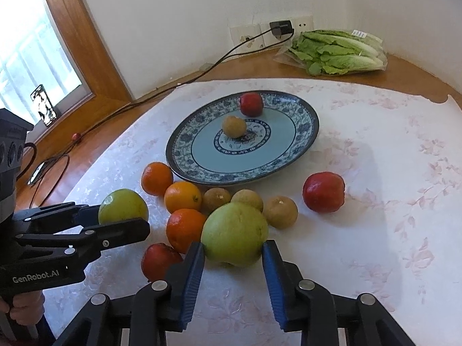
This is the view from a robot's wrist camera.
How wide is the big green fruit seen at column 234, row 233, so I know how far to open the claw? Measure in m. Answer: Something like 0.038 m.
